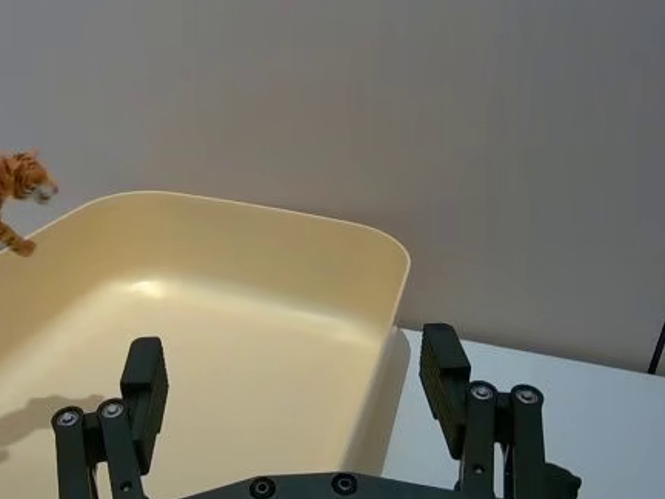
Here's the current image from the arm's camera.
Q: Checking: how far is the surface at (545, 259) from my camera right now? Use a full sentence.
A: The surface at (545, 259) appears at a camera distance of 16.3 inches.
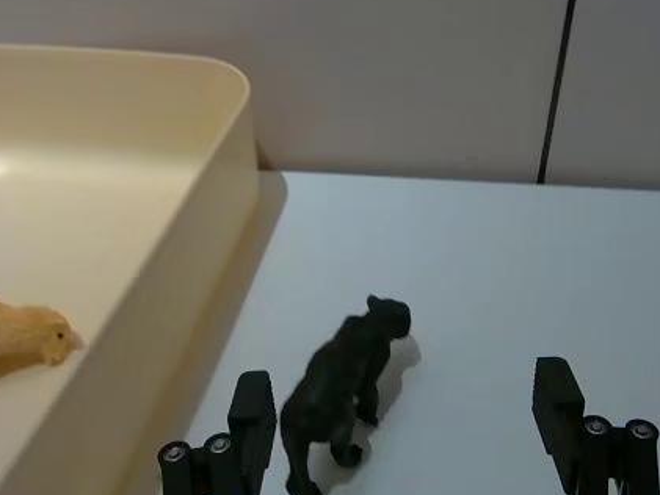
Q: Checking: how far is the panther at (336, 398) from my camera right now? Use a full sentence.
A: The panther at (336, 398) appears at a camera distance of 9.0 inches.
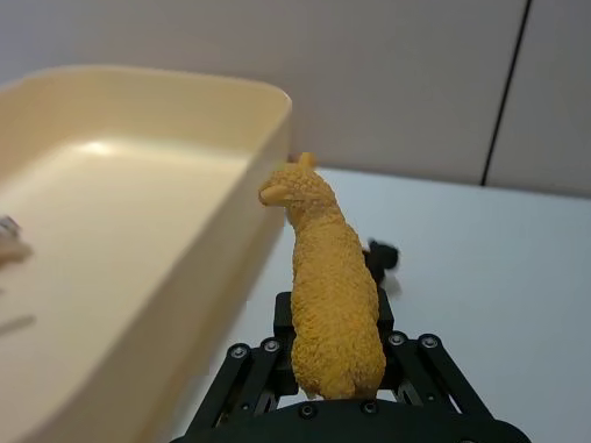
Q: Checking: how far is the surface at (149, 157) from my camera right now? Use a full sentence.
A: The surface at (149, 157) appears at a camera distance of 17.7 inches.
